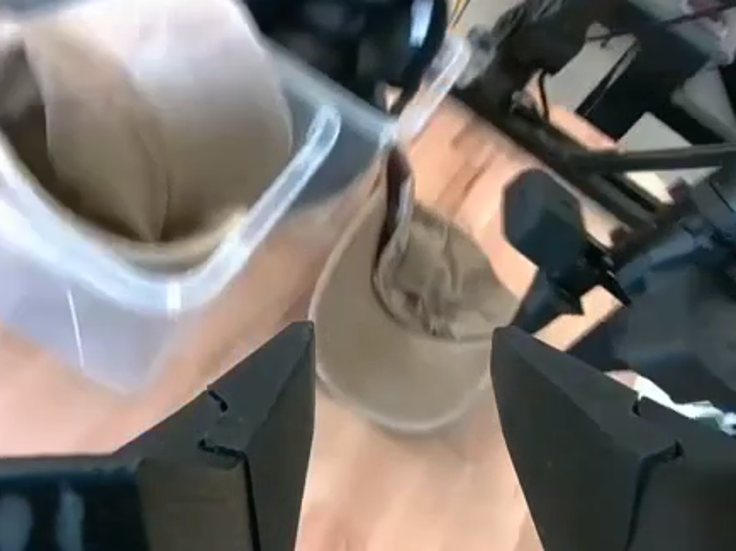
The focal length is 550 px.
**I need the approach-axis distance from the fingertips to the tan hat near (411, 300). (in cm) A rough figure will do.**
32 centimeters

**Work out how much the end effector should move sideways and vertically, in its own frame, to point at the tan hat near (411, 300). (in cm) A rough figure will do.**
3 centimeters right, then 14 centimeters down

